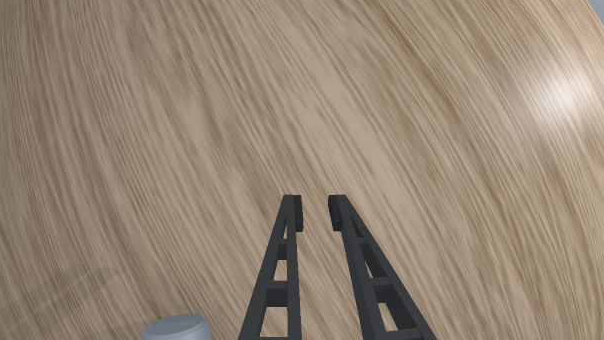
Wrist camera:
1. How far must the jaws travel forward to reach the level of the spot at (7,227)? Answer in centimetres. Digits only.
5.8
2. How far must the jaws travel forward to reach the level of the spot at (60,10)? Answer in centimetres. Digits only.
15.4
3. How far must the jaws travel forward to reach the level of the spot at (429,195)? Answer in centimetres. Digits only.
4.8
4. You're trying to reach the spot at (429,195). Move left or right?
right
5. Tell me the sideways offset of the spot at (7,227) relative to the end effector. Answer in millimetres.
242 left
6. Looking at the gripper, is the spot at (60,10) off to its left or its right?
left
